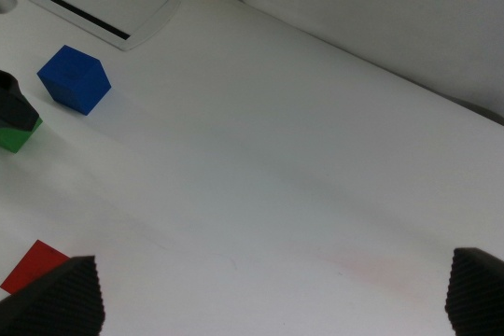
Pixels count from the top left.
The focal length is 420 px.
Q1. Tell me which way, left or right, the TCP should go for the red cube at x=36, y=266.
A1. Left.

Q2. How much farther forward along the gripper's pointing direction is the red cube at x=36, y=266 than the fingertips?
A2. 23.7 cm.

